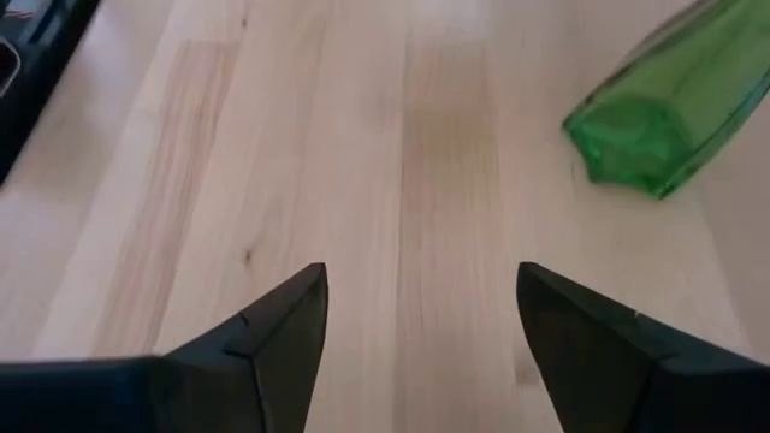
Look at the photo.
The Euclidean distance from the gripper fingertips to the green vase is 133 mm.
